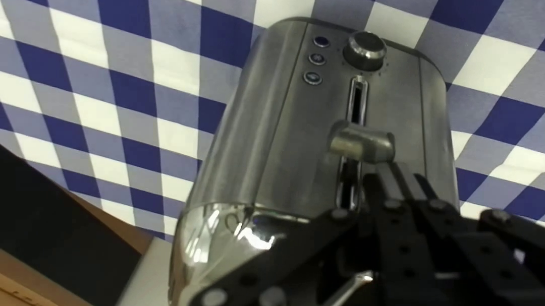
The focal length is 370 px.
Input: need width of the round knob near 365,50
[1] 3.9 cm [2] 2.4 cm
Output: 2
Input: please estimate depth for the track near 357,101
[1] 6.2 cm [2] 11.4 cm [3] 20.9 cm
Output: 3
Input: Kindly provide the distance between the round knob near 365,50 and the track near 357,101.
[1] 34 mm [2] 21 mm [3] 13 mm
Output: 1
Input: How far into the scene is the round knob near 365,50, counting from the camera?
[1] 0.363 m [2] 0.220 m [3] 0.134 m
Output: 2
